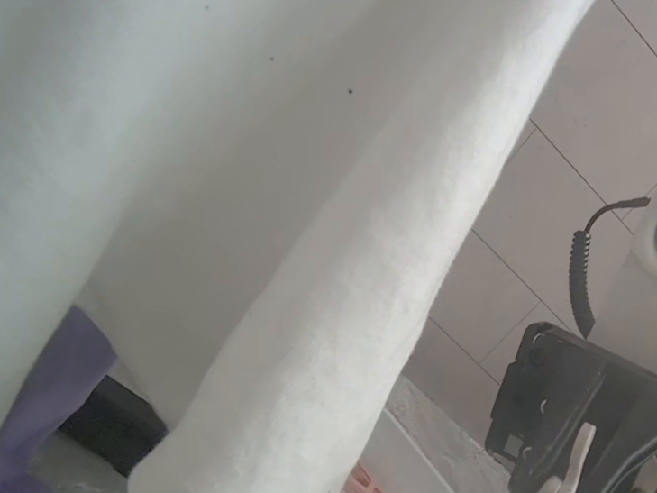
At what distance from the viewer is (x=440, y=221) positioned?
15.9cm

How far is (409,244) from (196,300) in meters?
0.09

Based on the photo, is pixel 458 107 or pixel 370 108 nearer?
pixel 458 107

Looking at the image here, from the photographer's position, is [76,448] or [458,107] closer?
[458,107]

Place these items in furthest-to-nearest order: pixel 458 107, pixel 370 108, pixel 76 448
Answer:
pixel 76 448 → pixel 370 108 → pixel 458 107

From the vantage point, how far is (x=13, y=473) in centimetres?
39.3

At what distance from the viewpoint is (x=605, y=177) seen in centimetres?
66.5

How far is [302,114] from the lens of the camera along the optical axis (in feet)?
0.63

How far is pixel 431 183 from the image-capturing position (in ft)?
0.51

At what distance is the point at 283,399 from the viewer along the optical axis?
169mm

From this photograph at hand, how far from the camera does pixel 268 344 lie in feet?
0.57

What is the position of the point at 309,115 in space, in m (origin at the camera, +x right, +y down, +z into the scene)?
(-0.003, -0.033, 0.192)

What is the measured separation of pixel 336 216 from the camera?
0.17 m

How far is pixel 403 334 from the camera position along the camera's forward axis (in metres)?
0.17

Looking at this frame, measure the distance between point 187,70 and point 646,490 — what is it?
21.7cm

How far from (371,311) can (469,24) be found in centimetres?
7.0

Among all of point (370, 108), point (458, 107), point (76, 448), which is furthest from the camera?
point (76, 448)

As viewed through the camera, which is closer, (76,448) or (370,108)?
(370,108)

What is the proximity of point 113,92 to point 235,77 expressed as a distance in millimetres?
30

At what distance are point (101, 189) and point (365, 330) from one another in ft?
0.26

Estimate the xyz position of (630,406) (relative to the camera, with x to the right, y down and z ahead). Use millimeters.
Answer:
(111, 55, 202)

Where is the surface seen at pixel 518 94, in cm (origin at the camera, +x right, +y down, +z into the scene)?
(4.7, -3.5, 15.2)

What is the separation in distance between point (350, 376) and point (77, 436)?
0.36m
